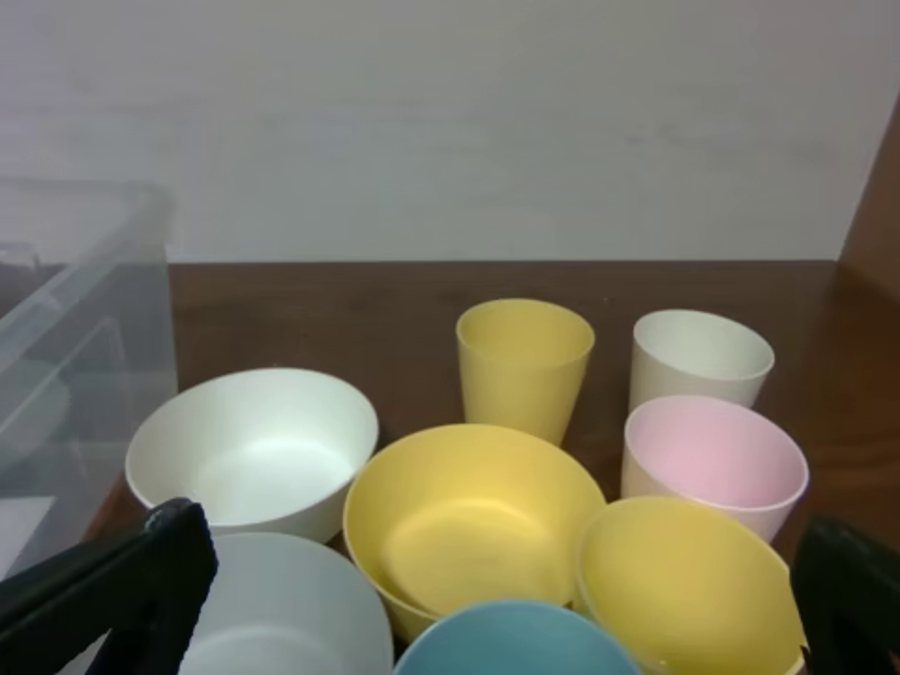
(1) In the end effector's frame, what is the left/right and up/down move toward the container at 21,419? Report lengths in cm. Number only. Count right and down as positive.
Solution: [-19.1, 6.0]
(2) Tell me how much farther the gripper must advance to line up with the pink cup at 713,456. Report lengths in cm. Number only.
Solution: 18.3
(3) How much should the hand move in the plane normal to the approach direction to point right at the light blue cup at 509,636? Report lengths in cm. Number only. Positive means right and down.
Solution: [0.5, 9.7]
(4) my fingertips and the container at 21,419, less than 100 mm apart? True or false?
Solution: false
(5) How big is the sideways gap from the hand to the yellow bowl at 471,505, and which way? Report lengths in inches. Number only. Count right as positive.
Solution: -0.5
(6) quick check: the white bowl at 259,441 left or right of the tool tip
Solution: left
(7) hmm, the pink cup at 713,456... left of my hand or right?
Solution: right
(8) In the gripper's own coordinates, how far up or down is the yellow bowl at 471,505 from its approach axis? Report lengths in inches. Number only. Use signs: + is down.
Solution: 6.0
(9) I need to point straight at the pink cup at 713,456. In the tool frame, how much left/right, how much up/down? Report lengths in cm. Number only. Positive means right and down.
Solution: [11.0, 11.2]
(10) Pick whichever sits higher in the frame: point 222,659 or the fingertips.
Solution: the fingertips
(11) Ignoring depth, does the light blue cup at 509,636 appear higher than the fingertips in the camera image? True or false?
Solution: false
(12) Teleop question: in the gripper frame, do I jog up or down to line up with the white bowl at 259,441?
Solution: down
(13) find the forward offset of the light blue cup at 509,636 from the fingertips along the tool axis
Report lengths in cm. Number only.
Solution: 6.5
